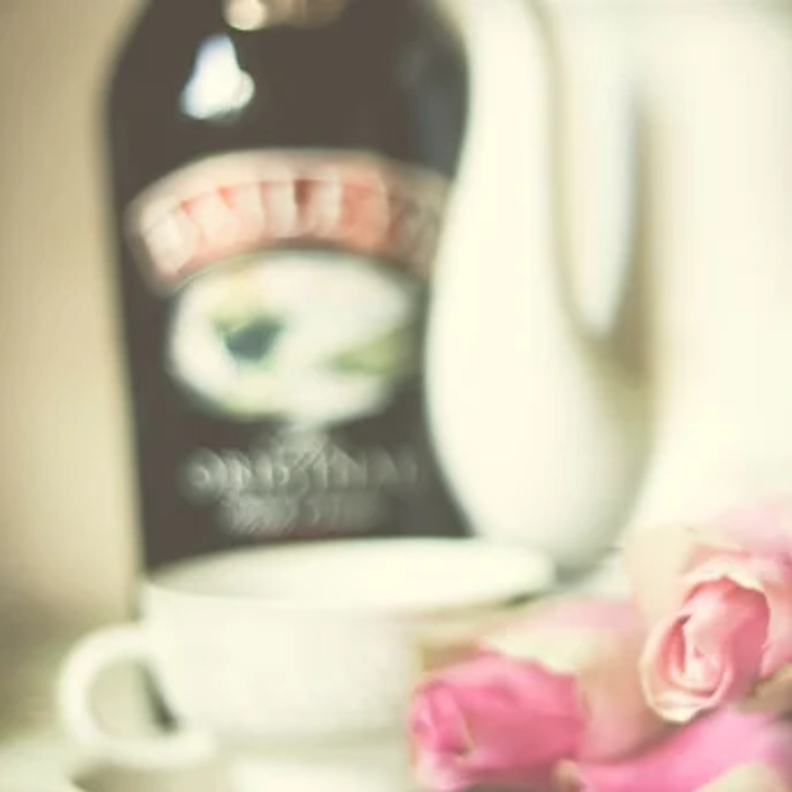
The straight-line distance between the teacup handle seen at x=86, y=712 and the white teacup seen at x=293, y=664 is 3.0 inches.
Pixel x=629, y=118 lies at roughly 24.9 inches from the camera.
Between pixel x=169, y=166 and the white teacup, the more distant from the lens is pixel x=169, y=166.
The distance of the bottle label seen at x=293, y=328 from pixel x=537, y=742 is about 6.4 inches.
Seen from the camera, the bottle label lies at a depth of 25.7 inches.
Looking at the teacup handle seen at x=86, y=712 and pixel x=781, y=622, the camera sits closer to pixel x=781, y=622.
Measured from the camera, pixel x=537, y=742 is 20.9 inches away.
